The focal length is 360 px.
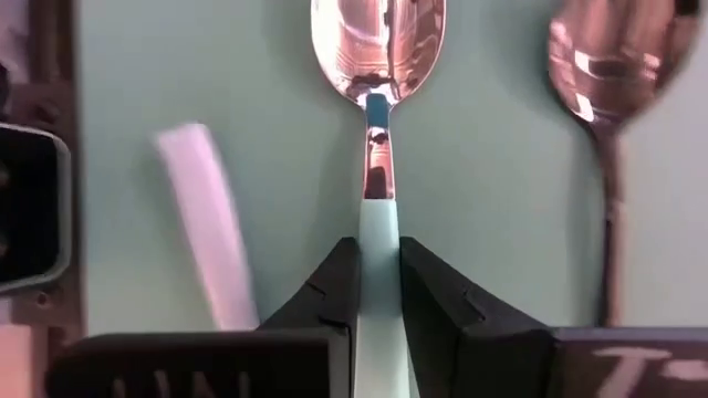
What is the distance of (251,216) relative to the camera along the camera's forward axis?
11.1cm

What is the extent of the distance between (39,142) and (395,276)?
0.11m

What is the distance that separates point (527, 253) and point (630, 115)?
4.7 centimetres

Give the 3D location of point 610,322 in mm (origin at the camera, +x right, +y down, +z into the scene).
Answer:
(75, 36, 104)

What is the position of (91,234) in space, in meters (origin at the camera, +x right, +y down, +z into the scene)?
(-0.082, 0.011, 0.112)

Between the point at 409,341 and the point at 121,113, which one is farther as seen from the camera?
the point at 121,113

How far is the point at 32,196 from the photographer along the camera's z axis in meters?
0.10

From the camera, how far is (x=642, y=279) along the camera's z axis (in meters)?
0.11

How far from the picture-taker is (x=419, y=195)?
10.8cm

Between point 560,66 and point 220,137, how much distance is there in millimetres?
100

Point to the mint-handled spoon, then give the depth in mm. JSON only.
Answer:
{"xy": [377, 100], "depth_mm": 103}

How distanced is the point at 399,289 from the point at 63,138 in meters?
0.11

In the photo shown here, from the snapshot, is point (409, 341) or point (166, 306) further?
point (166, 306)

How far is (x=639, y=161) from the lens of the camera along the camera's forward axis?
0.346ft

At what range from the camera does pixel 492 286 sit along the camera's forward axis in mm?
108

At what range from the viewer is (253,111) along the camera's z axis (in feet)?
0.36

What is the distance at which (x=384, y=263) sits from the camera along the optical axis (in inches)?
3.87
